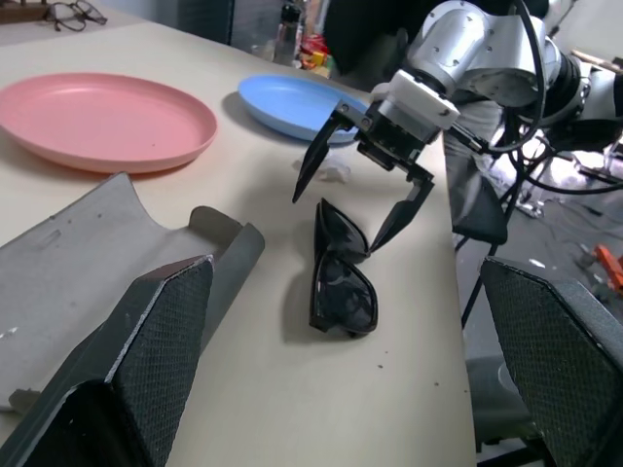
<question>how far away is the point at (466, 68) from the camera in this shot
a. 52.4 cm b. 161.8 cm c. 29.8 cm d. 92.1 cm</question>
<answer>c.</answer>
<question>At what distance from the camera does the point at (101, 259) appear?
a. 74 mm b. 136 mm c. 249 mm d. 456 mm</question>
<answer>c.</answer>
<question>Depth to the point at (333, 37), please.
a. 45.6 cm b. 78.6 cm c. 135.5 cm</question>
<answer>b.</answer>
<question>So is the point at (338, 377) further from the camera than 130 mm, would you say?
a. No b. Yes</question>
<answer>b.</answer>
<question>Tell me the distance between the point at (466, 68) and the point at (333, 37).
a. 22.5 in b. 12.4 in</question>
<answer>a.</answer>
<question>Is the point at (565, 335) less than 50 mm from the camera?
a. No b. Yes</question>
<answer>a.</answer>
